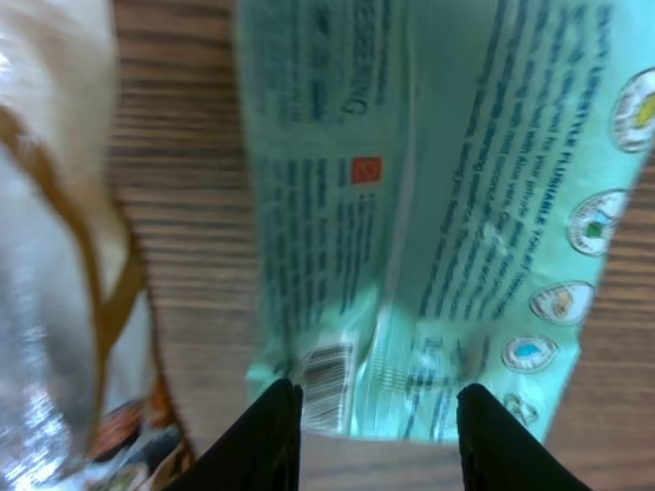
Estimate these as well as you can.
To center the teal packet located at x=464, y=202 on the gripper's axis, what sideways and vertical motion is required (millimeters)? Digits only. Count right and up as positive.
+17, +37
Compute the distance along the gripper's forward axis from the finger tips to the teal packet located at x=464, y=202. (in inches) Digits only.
1
